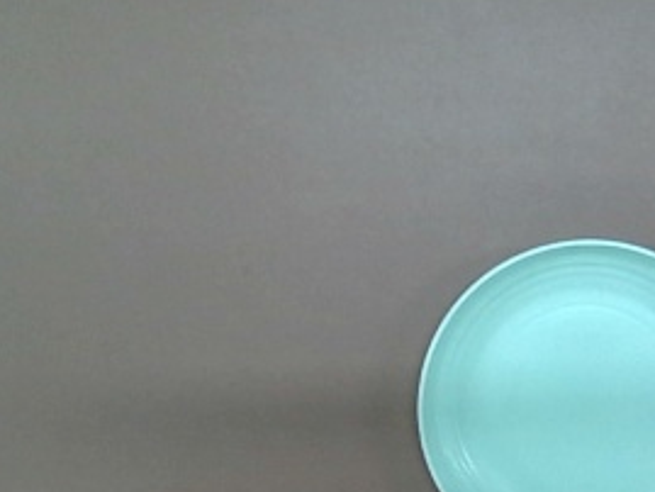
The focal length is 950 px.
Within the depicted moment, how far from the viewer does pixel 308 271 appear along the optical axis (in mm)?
574

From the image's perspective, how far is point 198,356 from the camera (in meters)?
0.588

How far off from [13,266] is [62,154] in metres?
0.073

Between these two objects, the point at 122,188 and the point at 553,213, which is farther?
the point at 122,188

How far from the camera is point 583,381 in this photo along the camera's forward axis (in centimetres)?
54.1

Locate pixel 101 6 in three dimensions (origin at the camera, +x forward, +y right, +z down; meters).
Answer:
(0.590, -0.124, -0.133)

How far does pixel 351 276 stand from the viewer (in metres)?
0.570

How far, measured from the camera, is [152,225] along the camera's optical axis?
0.590 metres

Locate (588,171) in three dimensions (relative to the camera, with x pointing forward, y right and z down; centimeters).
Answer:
(54.4, 15.1, -4.4)

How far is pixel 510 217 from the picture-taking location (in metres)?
0.553

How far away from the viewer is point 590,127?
543 millimetres

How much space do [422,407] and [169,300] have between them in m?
0.166

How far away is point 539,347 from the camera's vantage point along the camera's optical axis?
1.787ft

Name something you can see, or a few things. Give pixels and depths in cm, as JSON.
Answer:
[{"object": "green plate", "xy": [588, 403], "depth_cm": 54.1}]

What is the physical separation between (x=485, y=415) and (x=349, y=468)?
3.59 inches

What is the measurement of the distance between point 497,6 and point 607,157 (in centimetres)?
10.6

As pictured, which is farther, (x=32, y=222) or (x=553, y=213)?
(x=32, y=222)
